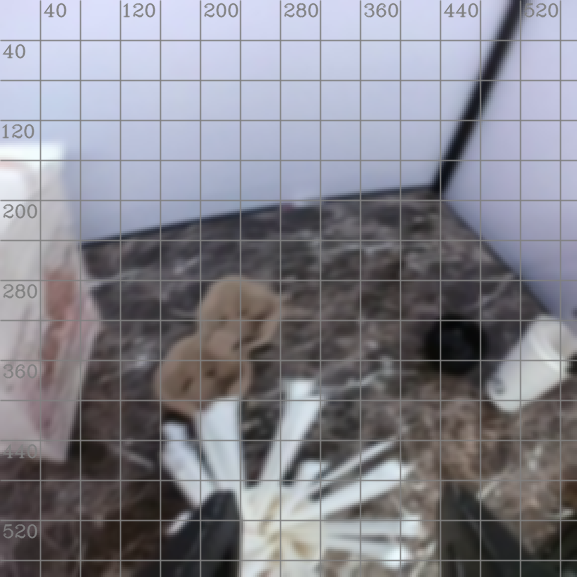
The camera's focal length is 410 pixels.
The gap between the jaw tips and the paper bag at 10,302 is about 0.310 m.
